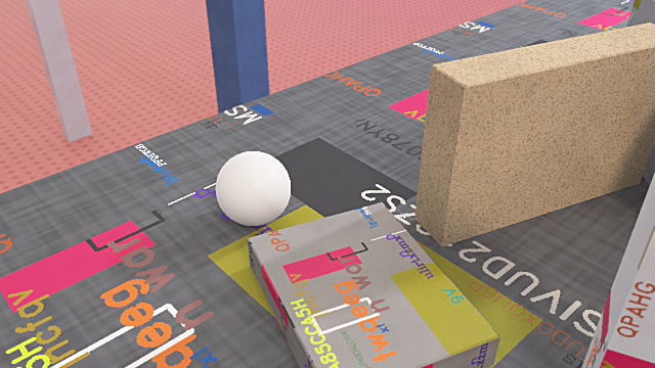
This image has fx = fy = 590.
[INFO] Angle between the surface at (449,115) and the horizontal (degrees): 90 degrees
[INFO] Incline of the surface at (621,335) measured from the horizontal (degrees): 90 degrees
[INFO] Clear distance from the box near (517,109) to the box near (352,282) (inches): 1 inch
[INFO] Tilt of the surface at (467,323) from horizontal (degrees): 0 degrees
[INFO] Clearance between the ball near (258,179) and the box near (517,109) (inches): 3 inches
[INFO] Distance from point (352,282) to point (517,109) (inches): 5 inches
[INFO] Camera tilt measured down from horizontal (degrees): 34 degrees
